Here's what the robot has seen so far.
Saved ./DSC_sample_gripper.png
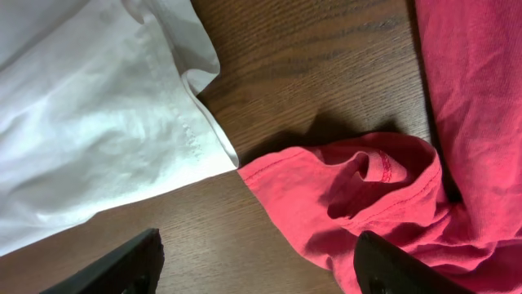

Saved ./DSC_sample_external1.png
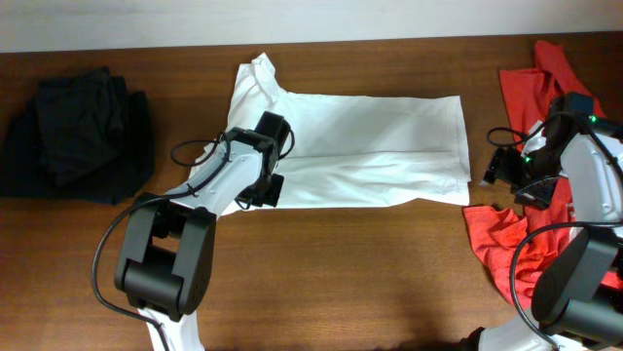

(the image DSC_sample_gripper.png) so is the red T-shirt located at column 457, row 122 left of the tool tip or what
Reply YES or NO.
NO
